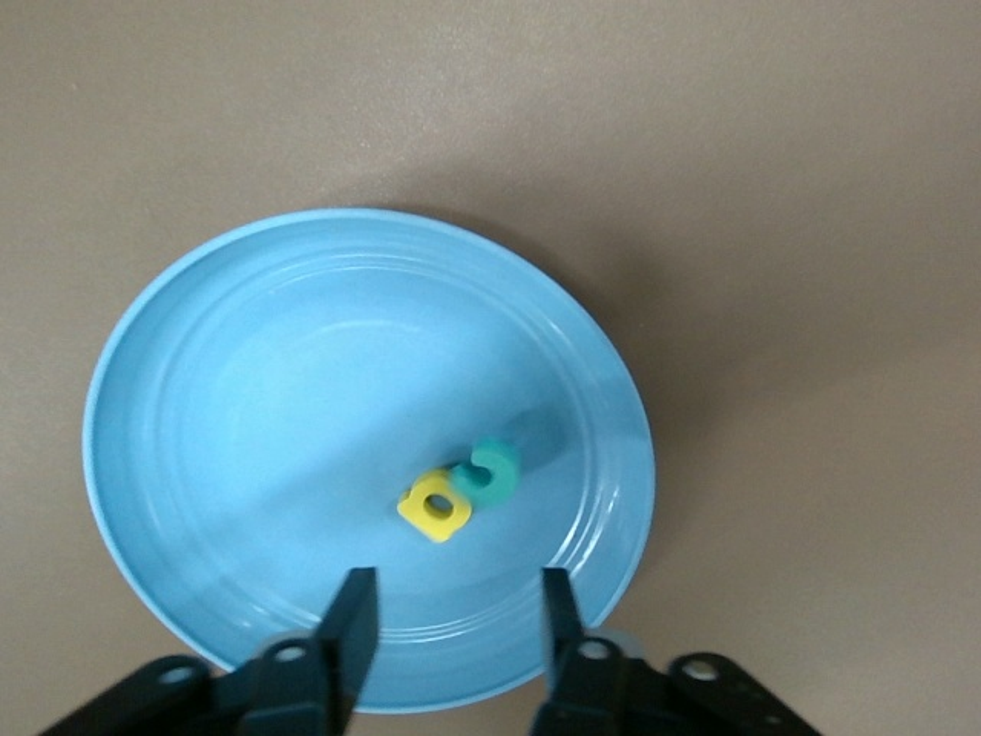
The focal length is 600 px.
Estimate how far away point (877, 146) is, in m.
0.193
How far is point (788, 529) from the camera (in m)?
0.239
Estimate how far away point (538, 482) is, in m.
0.225
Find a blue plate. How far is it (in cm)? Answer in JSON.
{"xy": [232, 385], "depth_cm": 21.5}
